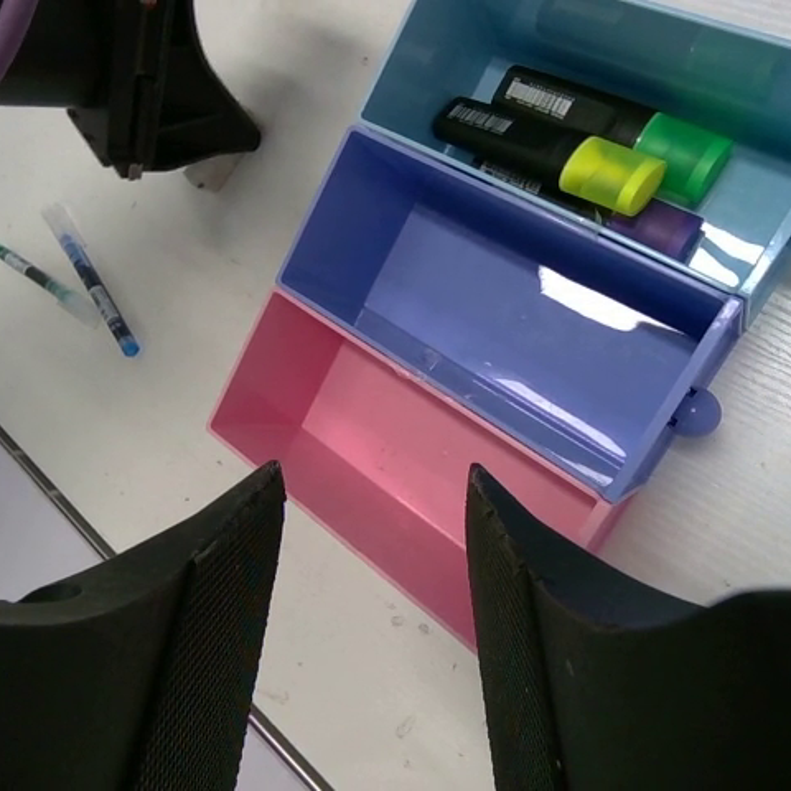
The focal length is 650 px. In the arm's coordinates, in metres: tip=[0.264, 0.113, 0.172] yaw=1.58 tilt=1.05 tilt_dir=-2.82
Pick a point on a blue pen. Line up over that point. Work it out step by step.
Blue pen: pixel (65, 231)
Spot straight below the gripper: (552, 468)
Gap right in the image: about -0.352 m
Gap up in the image: about 0.163 m
Image right, in the arm's axes = (cos(yaw), sin(yaw)) = (cos(1.58), sin(1.58)) = (-0.009, 1.000)
Image up, in the arm's axes = (-sin(yaw), cos(yaw)) = (-1.000, -0.009)
Move = gap right * image right + gap up * image up = -0.352 * (-0.009, 1.000) + 0.163 * (-1.000, -0.009) = (-0.160, -0.353) m
New position = tip + move = (0.264, 0.113) + (-0.160, -0.353) = (0.104, -0.240) m
Length of the move = sqrt((-0.160)^2 + (-0.353)^2) = 0.388 m
Lined up to begin with (within 0.02 m)? 0.388 >= 0.02, so no
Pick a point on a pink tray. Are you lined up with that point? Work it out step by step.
Pink tray: pixel (376, 452)
Spot straight below the gripper: (552, 468)
Gap right in the image: about -0.091 m
Gap up in the image: about 0.006 m
Image right, in the arm's axes = (cos(yaw), sin(yaw)) = (cos(1.58), sin(1.58)) = (-0.009, 1.000)
Image up, in the arm's axes = (-sin(yaw), cos(yaw)) = (-1.000, -0.009)
Move = gap right * image right + gap up * image up = -0.091 * (-0.009, 1.000) + 0.006 * (-1.000, -0.009) = (-0.005, -0.091) m
New position = tip + move = (0.264, 0.113) + (-0.005, -0.091) = (0.259, 0.022) m
Length of the move = sqrt((-0.005)^2 + (-0.091)^2) = 0.091 m
Lined up (within 0.02 m)? 0.091 >= 0.02, so no
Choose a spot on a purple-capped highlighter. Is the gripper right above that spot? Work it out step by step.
Purple-capped highlighter: pixel (669, 229)
Spot straight below the gripper: (552, 468)
Gap right in the image: about 0.053 m
Gap up in the image: about 0.095 m
Image right, in the arm's axes = (cos(yaw), sin(yaw)) = (cos(1.58), sin(1.58)) = (-0.009, 1.000)
Image up, in the arm's axes = (-sin(yaw), cos(yaw)) = (-1.000, -0.009)
Move = gap right * image right + gap up * image up = 0.053 * (-0.009, 1.000) + 0.095 * (-1.000, -0.009) = (-0.095, 0.052) m
New position = tip + move = (0.264, 0.113) + (-0.095, 0.052) = (0.169, 0.165) m
Length of the move = sqrt((-0.095)^2 + 0.052^2) = 0.108 m
Lined up (within 0.02 m)? 0.108 >= 0.02, so no
